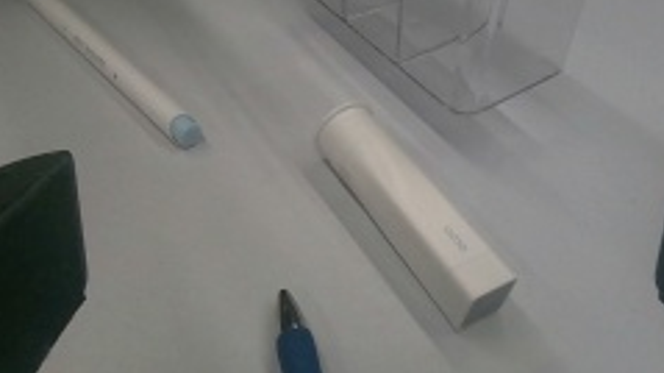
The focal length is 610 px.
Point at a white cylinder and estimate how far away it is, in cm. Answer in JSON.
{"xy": [465, 276], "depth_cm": 18.3}
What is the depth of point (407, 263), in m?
0.203
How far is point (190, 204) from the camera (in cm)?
22.2
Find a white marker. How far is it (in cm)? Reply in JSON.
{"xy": [145, 96], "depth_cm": 25.0}
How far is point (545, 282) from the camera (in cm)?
20.9
